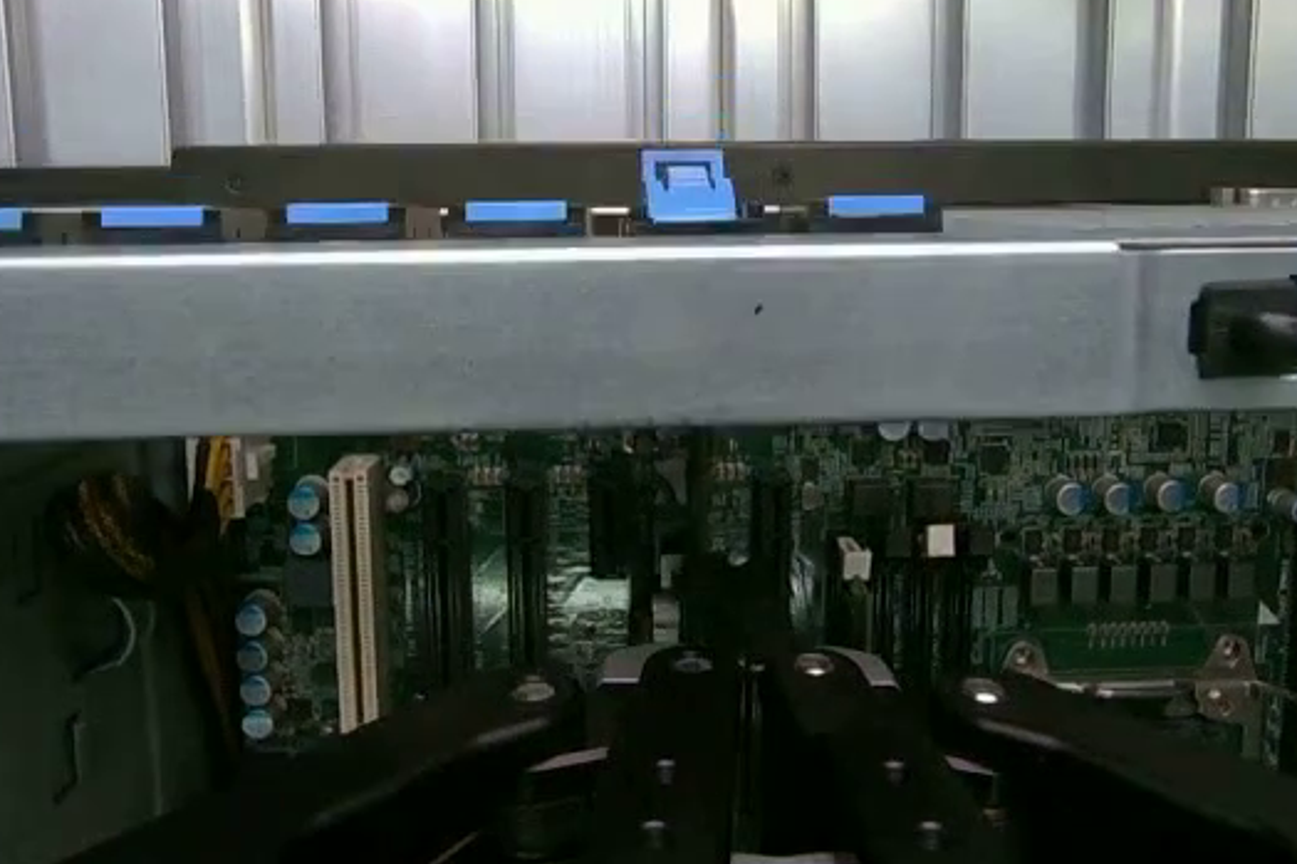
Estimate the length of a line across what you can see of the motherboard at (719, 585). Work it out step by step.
Actual span ~ 26.9 cm
Edge pixels: (241, 585), (1283, 585)
Span in the image = 1283 - 241 = 1042 px
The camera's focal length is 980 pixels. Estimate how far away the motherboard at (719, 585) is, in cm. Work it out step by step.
Depth = focal length * actual span / span in the image = 980 * 26.9 / 1042 = 25.3 cm
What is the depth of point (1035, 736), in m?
0.095
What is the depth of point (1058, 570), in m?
0.250
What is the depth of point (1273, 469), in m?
0.251
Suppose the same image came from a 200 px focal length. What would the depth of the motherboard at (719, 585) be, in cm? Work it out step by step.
Depth = focal length * actual span / span in the image = 200 * 26.9 / 1042 = 5.2 cm
